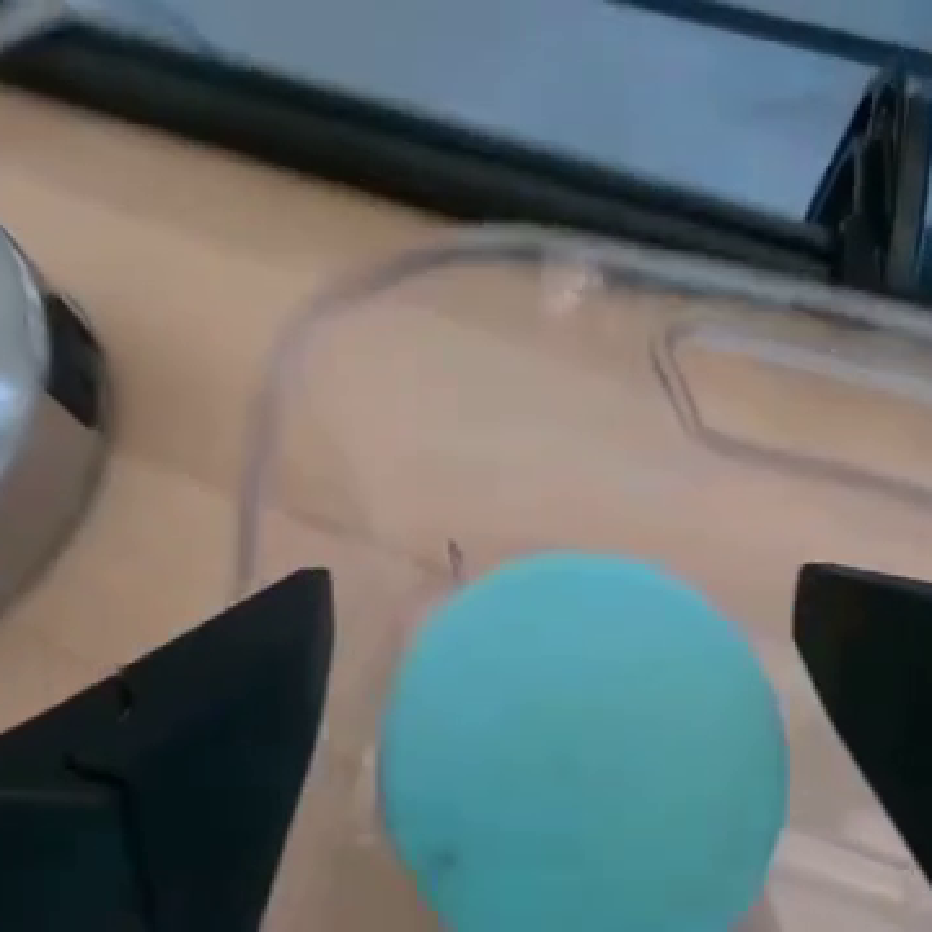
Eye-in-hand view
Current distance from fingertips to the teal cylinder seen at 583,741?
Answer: 0.9 inches
